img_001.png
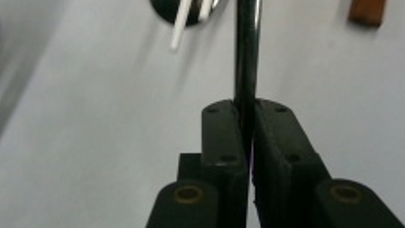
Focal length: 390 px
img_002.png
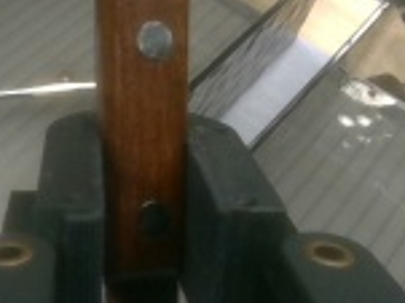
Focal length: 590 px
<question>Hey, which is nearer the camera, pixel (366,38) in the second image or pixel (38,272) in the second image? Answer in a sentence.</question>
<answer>Out of pixel (366,38) in the second image and pixel (38,272) in the second image, closest to the camera is pixel (38,272) in the second image.</answer>
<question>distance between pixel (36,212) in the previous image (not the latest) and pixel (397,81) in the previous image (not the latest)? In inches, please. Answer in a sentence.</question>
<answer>The real-world distance between pixel (36,212) in the previous image (not the latest) and pixel (397,81) in the previous image (not the latest) is approximately 7.3 inches.</answer>
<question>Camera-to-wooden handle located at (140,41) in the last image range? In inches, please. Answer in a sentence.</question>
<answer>The depth of the wooden handle located at (140,41) in the last image is 3.2 inches.</answer>
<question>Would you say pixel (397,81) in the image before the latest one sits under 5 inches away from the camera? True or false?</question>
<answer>false</answer>
